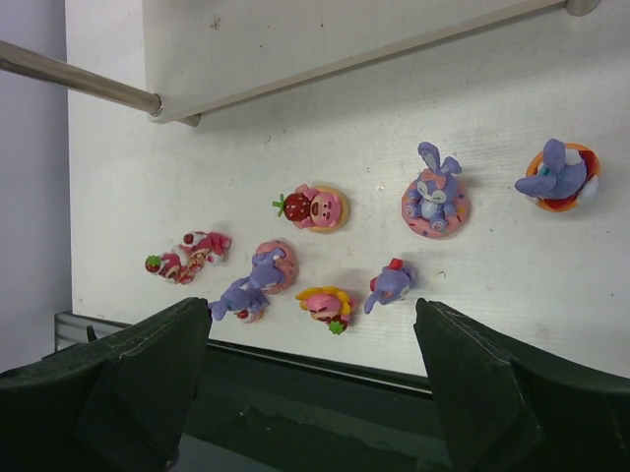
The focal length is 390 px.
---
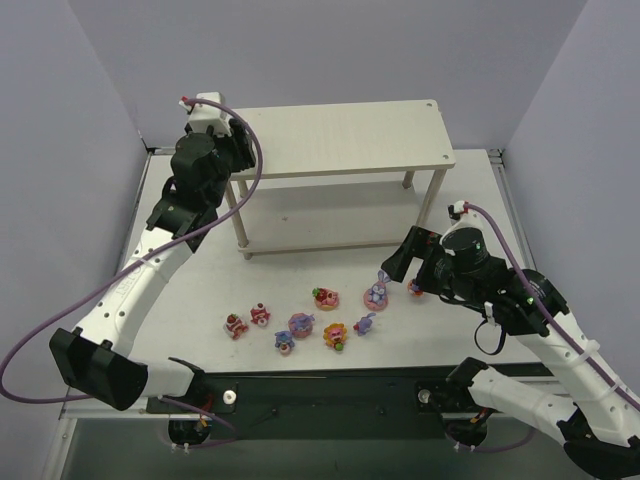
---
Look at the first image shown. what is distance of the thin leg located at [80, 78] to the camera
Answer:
40.2 cm.
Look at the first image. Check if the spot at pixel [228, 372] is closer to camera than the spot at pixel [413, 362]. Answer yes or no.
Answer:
No.
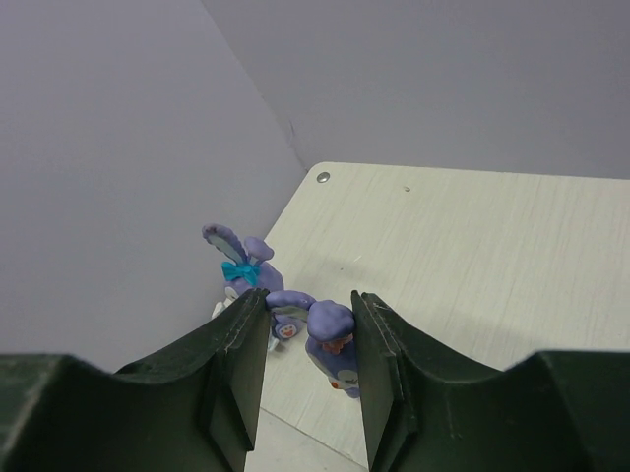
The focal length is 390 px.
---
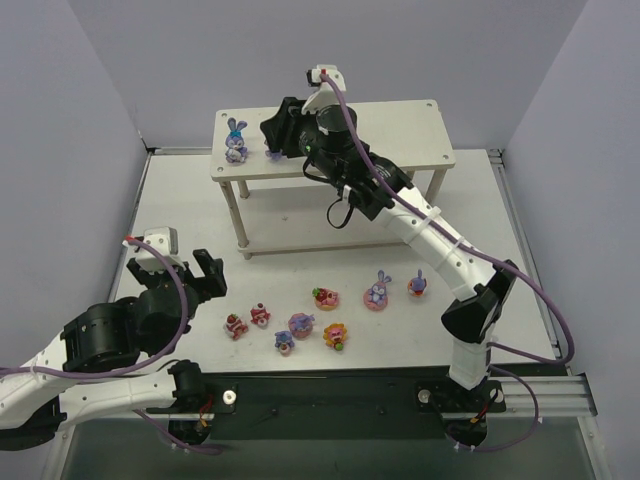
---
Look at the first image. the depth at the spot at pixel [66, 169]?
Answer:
75.1 cm.
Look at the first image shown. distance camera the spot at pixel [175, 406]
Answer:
10.4 cm.
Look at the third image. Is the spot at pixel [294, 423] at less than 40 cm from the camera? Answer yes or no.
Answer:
Yes.
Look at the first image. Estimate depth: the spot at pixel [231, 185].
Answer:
51.7 cm.
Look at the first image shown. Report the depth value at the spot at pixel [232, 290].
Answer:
45.8 cm.
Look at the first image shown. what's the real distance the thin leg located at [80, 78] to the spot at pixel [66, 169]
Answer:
42.5 cm.
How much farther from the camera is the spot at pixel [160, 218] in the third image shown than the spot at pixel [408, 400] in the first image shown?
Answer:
21.2 cm.
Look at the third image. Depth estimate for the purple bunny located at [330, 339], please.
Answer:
13.6 cm.
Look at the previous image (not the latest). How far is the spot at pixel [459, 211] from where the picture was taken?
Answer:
25.2 cm.
